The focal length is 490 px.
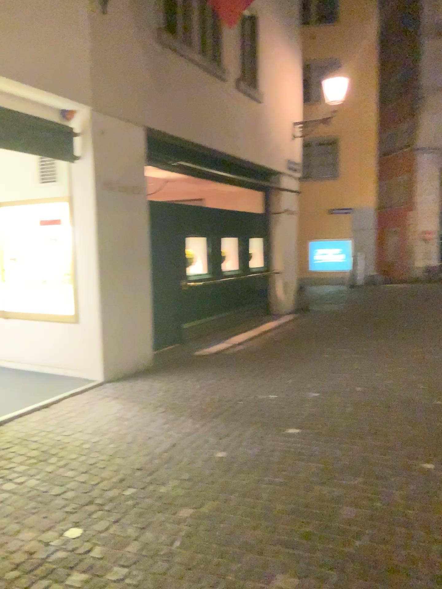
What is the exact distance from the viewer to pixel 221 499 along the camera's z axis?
3.03m

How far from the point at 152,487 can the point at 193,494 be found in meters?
0.32

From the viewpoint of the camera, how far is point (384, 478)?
3.18 meters

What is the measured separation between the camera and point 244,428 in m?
4.23

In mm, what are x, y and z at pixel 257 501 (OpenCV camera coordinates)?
(229, 1294, 2963)

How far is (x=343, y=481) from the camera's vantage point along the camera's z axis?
10.4 ft

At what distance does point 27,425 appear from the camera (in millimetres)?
4348

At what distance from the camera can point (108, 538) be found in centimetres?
269

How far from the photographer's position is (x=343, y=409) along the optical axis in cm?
448

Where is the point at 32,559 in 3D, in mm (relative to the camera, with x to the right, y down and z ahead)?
(-985, 1422, 2566)

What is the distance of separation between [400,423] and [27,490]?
2920 mm

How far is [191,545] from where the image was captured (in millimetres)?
2566

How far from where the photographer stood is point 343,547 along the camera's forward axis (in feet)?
8.11

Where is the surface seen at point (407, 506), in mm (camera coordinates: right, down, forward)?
(1088, 1267, 2840)
